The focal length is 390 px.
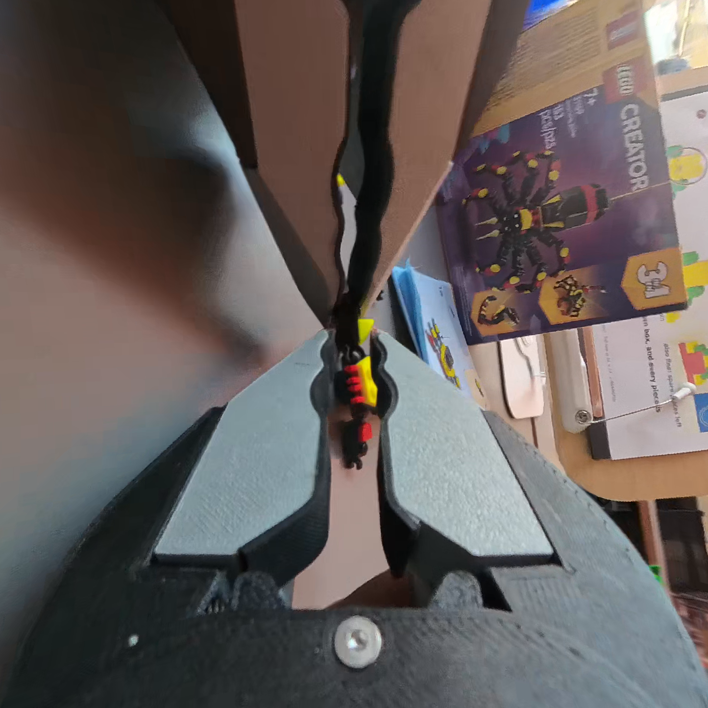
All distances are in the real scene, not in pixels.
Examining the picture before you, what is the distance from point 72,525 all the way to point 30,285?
0.189 feet

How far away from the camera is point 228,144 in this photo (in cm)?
15.1

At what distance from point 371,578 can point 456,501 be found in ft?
0.433

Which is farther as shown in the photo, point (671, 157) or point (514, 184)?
point (671, 157)

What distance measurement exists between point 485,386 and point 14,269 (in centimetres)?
32.7

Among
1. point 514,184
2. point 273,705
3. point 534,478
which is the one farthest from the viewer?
point 514,184

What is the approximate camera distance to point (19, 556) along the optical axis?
0.277ft

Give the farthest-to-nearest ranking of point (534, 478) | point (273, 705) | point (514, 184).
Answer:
point (514, 184), point (534, 478), point (273, 705)

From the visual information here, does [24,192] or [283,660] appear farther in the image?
[24,192]

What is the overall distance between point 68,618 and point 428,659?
5.0 centimetres

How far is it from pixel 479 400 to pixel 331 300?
0.189 m

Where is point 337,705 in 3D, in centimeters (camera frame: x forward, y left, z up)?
(4.3, 0.2, -4.0)

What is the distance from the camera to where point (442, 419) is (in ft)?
0.300

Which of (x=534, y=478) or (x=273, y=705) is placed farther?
(x=534, y=478)

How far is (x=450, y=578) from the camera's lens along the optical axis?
2.31 inches

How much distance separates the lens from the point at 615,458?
320mm

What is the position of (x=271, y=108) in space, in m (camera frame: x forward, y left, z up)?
(0.096, 0.019, 0.058)

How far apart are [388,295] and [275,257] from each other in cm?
8.7

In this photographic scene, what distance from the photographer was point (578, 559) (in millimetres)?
62

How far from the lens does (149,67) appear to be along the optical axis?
0.423 feet

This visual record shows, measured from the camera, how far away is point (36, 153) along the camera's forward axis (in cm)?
10.0

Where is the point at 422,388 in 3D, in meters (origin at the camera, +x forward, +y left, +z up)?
(0.102, -0.018, -0.009)

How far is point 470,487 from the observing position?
0.074 m
